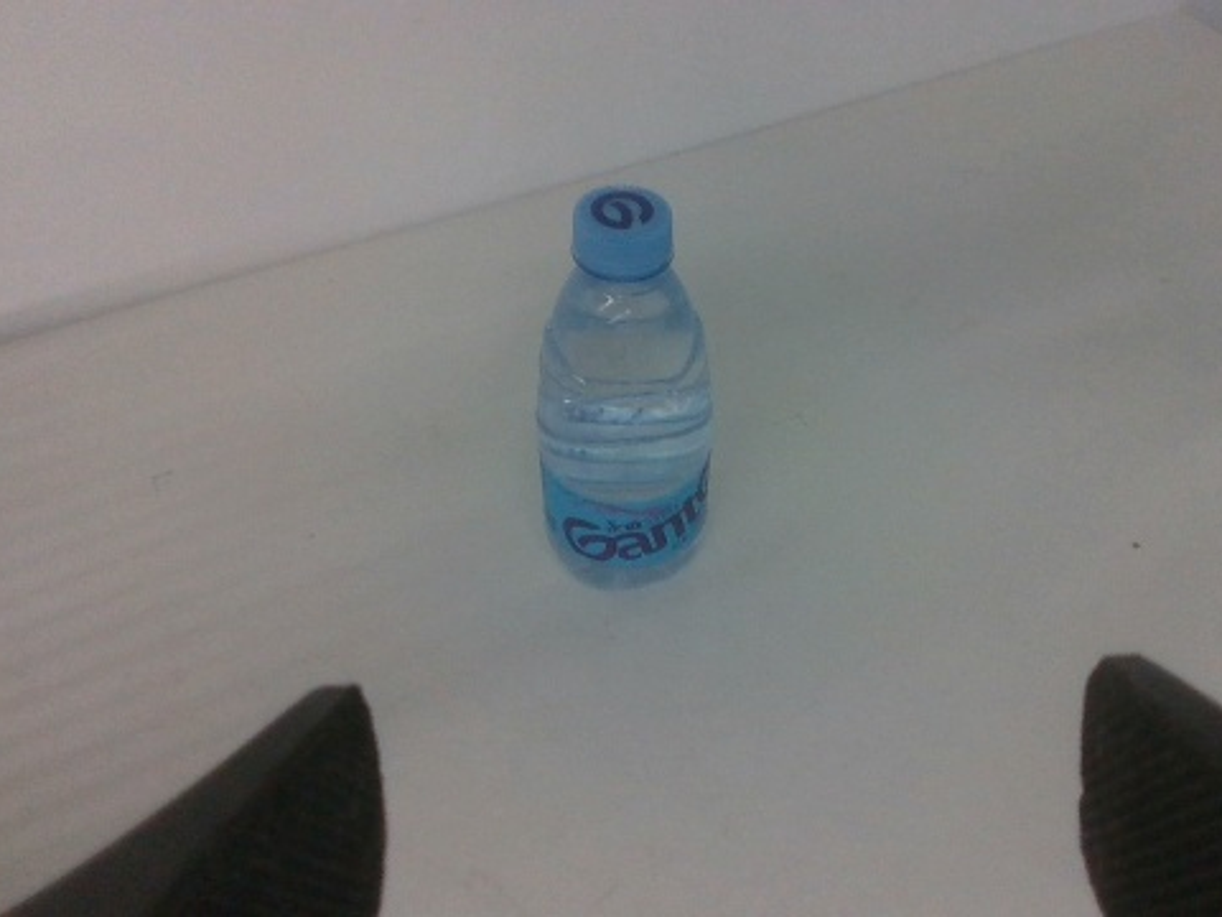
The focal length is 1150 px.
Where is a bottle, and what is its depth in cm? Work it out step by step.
Position in the image: (622, 396)
Edges: (538, 387), (709, 387)
Apparent span = 709 − 538 = 171 px
Physical span ≈ 6.1 cm
Distance from the camera = focal length × physical span ÷ apparent span = 1150 × 6.1 ÷ 171 = 41.0 cm
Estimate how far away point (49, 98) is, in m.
0.494
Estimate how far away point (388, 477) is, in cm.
51.7
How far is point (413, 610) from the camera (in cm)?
46.6
